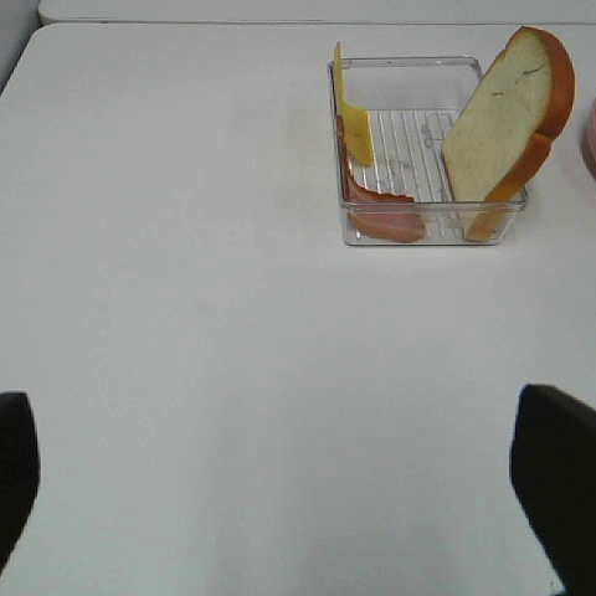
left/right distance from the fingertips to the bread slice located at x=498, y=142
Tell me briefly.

For the bread slice located at x=498, y=142: 16.7cm to the right.

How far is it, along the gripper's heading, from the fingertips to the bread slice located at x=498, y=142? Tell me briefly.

That'd be 34.5cm.

